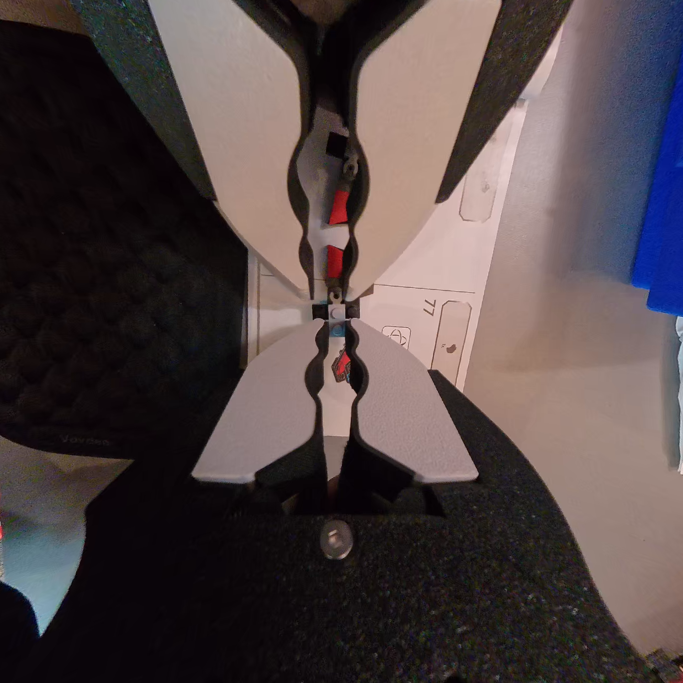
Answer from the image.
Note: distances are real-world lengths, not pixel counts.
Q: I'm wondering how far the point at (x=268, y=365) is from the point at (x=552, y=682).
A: Somewhere around 3.4 inches.
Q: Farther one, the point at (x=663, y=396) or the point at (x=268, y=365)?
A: The more distant is the point at (x=663, y=396).
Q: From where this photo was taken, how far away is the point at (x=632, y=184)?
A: Depth: 5.9 inches.
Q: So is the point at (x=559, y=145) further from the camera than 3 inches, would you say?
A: yes
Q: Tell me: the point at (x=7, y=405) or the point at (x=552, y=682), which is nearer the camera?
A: I'd say the point at (x=552, y=682).
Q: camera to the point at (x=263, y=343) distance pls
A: 6.1 inches, roughly.
